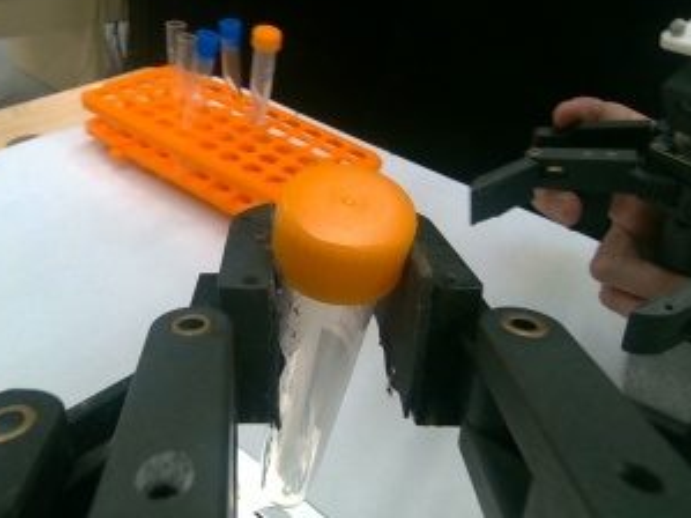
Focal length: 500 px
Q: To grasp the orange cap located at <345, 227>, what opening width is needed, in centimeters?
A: Approximately 2.4 centimeters.
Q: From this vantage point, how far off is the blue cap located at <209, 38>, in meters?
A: Approximately 0.352 meters.
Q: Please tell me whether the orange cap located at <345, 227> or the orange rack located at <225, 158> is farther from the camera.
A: The orange rack.
